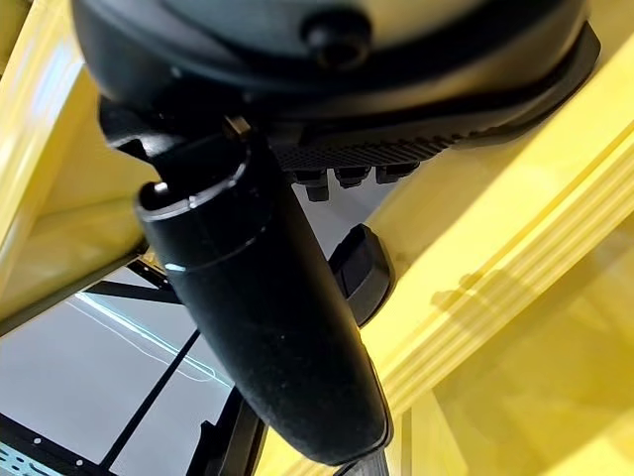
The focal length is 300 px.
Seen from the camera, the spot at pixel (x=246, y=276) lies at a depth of 0.062 m.
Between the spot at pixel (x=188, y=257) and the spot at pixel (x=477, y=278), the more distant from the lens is the spot at pixel (x=477, y=278).
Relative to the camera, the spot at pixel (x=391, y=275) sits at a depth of 0.409 m.
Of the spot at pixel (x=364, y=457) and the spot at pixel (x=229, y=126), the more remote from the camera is the spot at pixel (x=364, y=457).
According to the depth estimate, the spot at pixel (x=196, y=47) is 0.044 m from the camera.
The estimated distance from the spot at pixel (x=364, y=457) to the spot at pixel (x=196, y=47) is 0.111 m.
